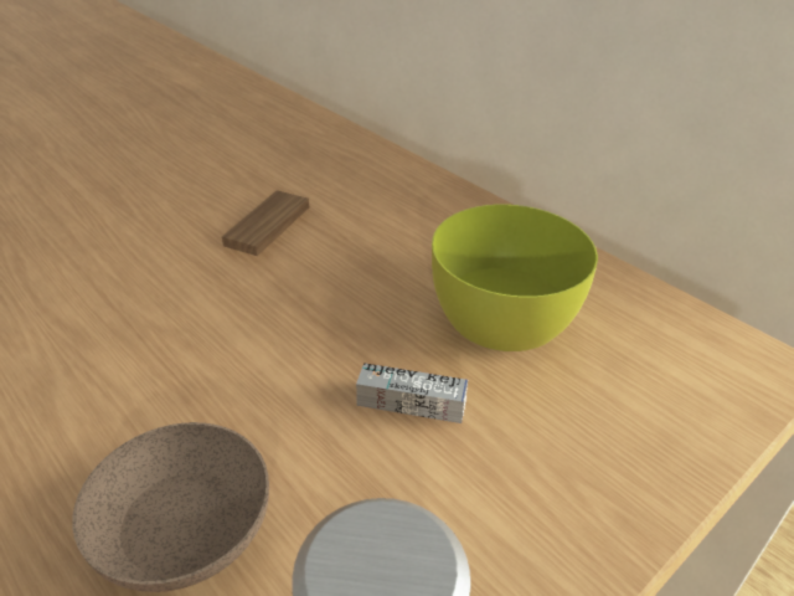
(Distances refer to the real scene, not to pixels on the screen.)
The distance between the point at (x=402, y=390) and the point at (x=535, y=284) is 160 mm.
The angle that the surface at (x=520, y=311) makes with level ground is 87°.
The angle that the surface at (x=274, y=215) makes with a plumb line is 90°.
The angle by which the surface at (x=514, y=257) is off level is 69°.
